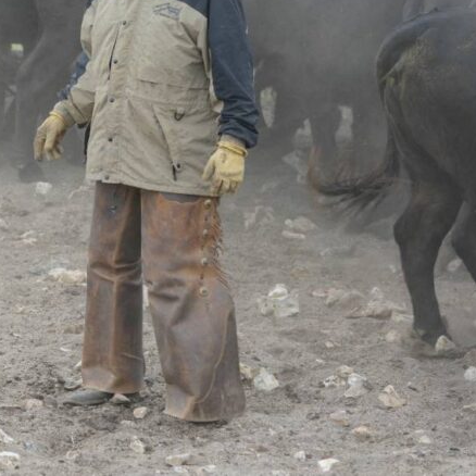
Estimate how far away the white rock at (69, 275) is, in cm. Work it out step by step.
Endpoints: (47, 274), (85, 279)
Real size ≈ 18.6 cm
Size in pixels = √((85 − 47)² + (279 − 274)²) = 38 px
Focal length ≈ 3130 px
Depth = focal length × real size ÷ size in pixels = 3130 × 18.6 ÷ 38 = 1532.1 cm
